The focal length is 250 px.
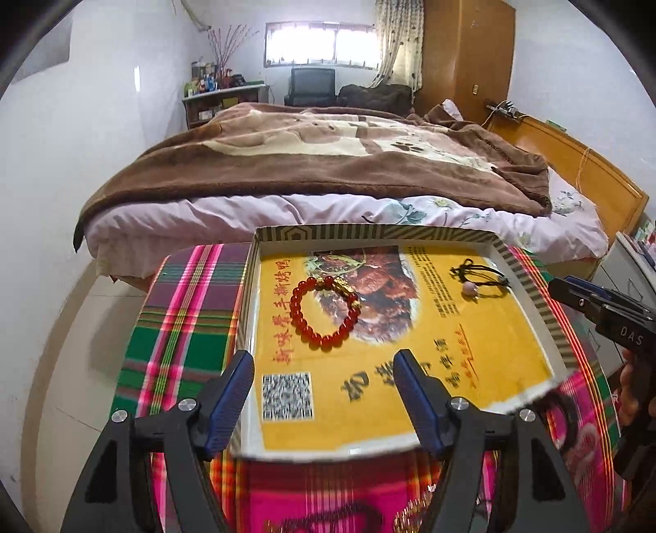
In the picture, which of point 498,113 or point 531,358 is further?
point 498,113

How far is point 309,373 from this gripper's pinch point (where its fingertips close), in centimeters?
7.1

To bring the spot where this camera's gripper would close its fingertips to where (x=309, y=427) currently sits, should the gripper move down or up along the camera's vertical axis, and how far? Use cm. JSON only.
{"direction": "down", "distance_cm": 6.7}

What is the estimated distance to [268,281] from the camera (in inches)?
10.27

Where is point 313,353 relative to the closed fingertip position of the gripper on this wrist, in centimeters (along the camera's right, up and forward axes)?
(-1.0, -2.0, 7.4)

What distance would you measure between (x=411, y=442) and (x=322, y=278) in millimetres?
171

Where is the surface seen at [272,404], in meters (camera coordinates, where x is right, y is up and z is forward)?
(-0.040, -0.089, 0.173)

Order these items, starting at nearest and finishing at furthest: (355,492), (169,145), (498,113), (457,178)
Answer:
(355,492), (169,145), (457,178), (498,113)

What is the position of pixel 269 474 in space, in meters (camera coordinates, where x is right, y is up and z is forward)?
(-0.039, -0.131, 0.137)

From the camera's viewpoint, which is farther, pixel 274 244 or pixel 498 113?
pixel 498 113

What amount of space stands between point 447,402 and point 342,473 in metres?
0.117

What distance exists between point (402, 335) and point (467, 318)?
0.081m

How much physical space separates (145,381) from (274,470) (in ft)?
0.451

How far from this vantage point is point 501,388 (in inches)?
7.05

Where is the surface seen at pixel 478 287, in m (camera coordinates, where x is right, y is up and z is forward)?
(0.186, -0.001, 0.266)

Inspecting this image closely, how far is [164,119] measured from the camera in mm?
1347

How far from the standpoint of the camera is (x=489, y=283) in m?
0.267

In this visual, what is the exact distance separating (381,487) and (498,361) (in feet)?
0.532

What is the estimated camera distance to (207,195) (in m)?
0.466

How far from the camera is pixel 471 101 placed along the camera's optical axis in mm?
1323

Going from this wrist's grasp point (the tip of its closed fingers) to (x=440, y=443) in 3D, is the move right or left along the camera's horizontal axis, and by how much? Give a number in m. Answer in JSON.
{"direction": "right", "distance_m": 0.035}

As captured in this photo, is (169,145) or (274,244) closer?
(274,244)

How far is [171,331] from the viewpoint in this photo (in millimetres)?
212

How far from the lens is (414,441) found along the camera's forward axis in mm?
154

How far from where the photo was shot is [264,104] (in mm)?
1337

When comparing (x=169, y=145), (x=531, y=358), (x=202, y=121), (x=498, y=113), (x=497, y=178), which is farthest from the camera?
(x=202, y=121)

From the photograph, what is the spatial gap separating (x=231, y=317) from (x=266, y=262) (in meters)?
0.081
